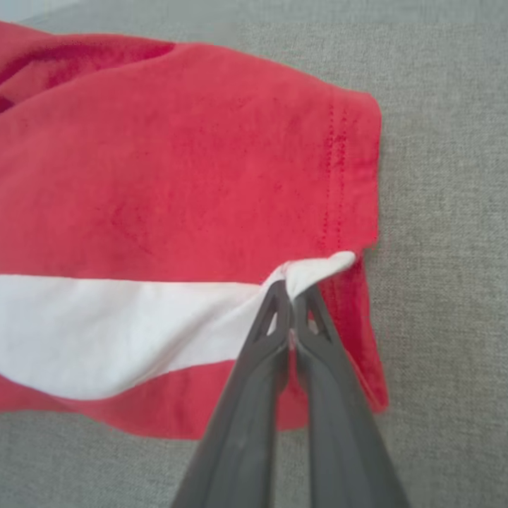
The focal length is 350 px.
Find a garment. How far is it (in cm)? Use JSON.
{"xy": [114, 177], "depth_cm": 12.4}
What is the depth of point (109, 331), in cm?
11.4
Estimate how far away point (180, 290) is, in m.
0.121
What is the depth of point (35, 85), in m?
0.135
